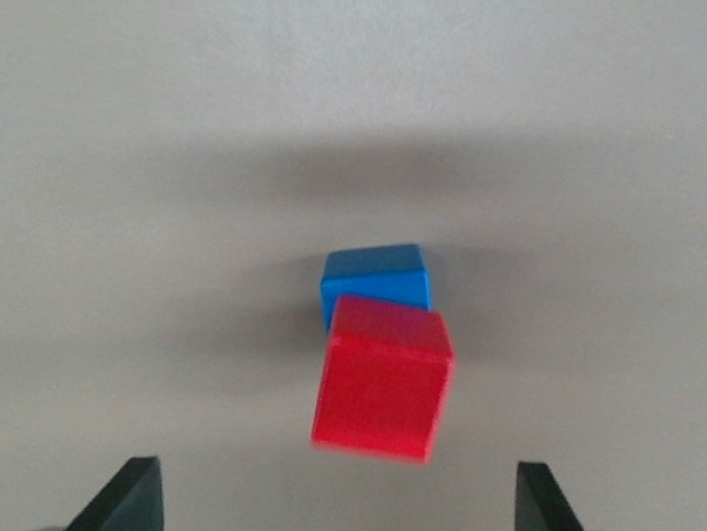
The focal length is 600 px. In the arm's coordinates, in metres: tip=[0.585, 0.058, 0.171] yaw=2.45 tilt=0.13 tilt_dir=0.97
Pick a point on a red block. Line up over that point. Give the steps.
Red block: pixel (388, 360)
Spot straight below the gripper: (352, 357)
Gap right in the image ≈ 0.014 m
Gap up in the image ≈ -0.001 m
Image right, in the arm's axes = (cos(yaw), sin(yaw)) = (cos(2.45), sin(2.45)) = (-0.770, 0.638)
Image up, in the arm's axes = (-sin(yaw), cos(yaw)) = (-0.638, -0.770)
Move = gap right × image right + gap up × image up = 0.014 × (-0.770, 0.638) + (-0.001) × (-0.638, -0.770) = (-0.010, 0.010) m
Goal = tip + move = (0.585, 0.058) + (-0.010, 0.010) = (0.575, 0.068) m
Distance to move = √((-0.010)² + 0.010²) = 0.014 m
Lined up to begin with (within 0.02 m)? 0.014 < 0.02, so yes
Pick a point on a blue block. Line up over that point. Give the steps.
Blue block: pixel (391, 274)
Spot straight below the gripper: (352, 357)
Gap right in the image ≈ 0.017 m
Gap up in the image ≈ 0.018 m
Image right, in the arm's axes = (cos(yaw), sin(yaw)) = (cos(2.45), sin(2.45)) = (-0.770, 0.638)
Image up, in the arm's axes = (-sin(yaw), cos(yaw)) = (-0.638, -0.770)
Move = gap right × image right + gap up × image up = 0.017 × (-0.770, 0.638) + 0.018 × (-0.638, -0.770) = (-0.025, -0.003) m
Goal = tip + move = (0.585, 0.058) + (-0.025, -0.003) = (0.560, 0.055) m
Distance to move = √((-0.025)² + (-0.003)²) = 0.025 m
Lined up to begin with (within 0.02 m)? 0.025 ≥ 0.02, so no
